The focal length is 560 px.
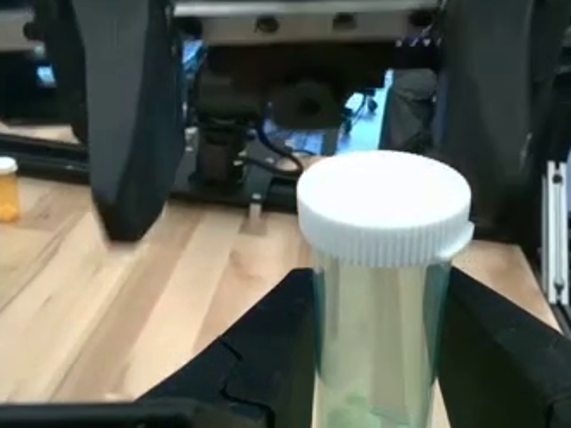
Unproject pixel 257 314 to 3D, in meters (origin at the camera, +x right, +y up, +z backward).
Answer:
(-0.004, -0.015, -0.084)

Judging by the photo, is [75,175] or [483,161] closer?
[483,161]

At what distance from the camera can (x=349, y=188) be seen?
0.273 feet

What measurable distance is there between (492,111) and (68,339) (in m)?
0.410

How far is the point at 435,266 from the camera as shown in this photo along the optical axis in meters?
0.081

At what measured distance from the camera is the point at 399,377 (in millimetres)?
91

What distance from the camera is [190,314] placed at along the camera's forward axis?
476 mm

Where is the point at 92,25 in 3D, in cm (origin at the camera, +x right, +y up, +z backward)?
(-3.9, 3.8, -11.4)

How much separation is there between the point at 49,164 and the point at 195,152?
0.565 feet

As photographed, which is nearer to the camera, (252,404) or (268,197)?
(252,404)

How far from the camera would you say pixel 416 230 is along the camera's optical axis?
75mm

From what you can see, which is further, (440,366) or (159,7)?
(159,7)

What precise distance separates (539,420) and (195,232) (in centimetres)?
54.8

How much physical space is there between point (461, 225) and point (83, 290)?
46.2 centimetres

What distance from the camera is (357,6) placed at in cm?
14.5

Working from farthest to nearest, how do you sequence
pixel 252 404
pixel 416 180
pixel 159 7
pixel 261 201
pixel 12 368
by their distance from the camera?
pixel 261 201 > pixel 12 368 > pixel 159 7 > pixel 416 180 > pixel 252 404

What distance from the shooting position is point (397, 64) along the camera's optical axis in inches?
6.27

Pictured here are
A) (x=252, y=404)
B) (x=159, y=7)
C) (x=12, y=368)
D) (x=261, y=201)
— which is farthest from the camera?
(x=261, y=201)

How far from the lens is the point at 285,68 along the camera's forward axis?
16.0 cm

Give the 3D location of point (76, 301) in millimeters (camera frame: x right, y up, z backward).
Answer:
(-173, -72, -477)

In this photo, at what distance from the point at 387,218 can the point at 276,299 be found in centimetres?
2.5

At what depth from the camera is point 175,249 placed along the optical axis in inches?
22.05
